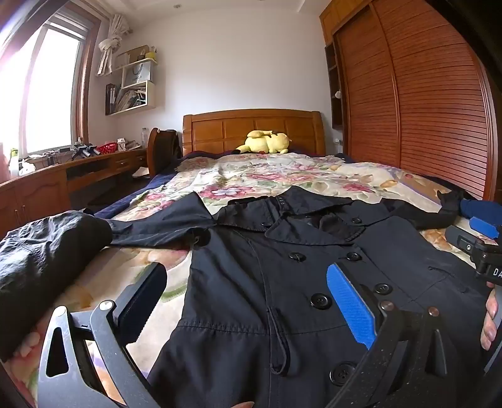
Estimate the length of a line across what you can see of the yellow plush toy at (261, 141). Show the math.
Real size ≈ 37.5 cm
Opposite edges: (245, 141), (289, 142)
Size in the image = sqrt((289 - 245)^2 + (142 - 141)^2) = 44 px
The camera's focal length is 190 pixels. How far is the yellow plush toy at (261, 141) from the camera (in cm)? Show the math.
Depth = focal length * real size / size in the image = 190 * 37.5 / 44 = 161.9 cm
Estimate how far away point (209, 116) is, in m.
1.692
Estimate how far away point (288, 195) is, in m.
0.557
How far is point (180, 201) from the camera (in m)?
0.421
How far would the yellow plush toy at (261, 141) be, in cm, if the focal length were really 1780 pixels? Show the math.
Depth = focal length * real size / size in the image = 1780 * 37.5 / 44 = 1517.0 cm
